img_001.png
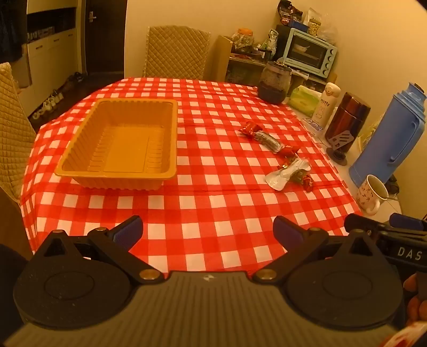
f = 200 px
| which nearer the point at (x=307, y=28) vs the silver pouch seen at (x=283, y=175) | the silver pouch seen at (x=283, y=175) |
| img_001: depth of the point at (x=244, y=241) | 0.308 meters |
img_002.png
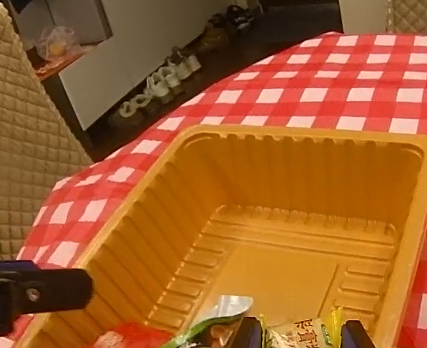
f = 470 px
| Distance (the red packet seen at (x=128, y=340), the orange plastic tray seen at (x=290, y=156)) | 0.181 meters |
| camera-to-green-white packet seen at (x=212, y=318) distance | 0.287 meters |
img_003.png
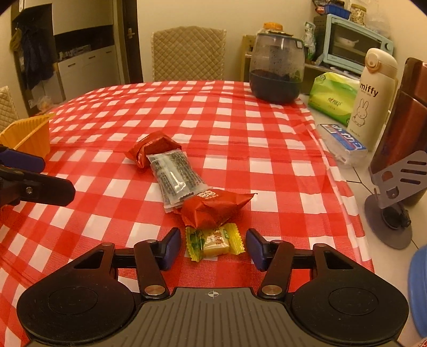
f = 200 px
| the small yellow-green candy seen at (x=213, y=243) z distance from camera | 0.154 meters |
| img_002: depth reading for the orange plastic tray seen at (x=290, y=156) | 0.365 meters |
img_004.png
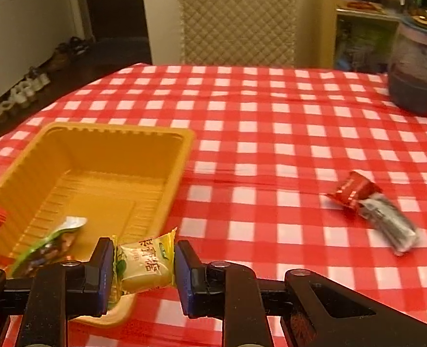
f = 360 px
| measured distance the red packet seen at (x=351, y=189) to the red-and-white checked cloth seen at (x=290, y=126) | 0.188 meters |
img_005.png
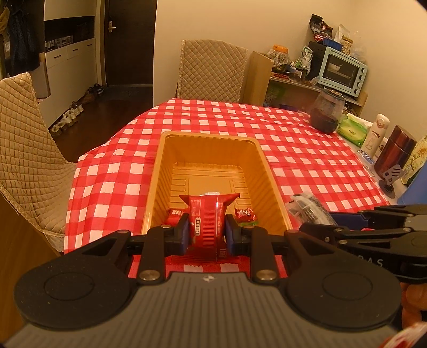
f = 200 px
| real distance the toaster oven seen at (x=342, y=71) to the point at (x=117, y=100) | 2.652 meters |
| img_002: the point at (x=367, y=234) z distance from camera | 0.341 meters |
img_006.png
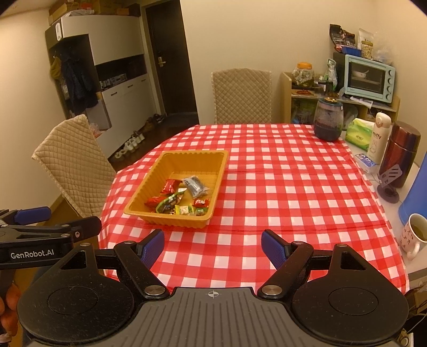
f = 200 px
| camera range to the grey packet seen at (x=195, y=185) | 0.540 meters |
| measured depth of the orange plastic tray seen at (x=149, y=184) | 0.531 meters |
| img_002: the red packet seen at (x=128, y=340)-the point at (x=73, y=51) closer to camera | the red packet seen at (x=128, y=340) |
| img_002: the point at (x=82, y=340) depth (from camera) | 0.298 meters |
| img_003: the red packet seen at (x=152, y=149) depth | 0.232 meters |
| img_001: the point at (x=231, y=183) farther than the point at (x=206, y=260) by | 0.124 meters |
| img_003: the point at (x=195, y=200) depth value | 0.165 meters |
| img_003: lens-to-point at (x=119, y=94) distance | 0.489 meters |
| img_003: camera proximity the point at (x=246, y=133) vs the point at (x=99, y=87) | the point at (x=246, y=133) |
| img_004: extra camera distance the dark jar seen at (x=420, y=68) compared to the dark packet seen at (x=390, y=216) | 0.163 meters |
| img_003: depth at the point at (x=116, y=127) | 0.324 meters |
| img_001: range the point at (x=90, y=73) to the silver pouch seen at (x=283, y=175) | 3.526 meters |
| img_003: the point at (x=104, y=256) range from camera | 0.073 meters |
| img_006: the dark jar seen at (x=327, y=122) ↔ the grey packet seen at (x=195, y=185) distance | 0.560 meters |
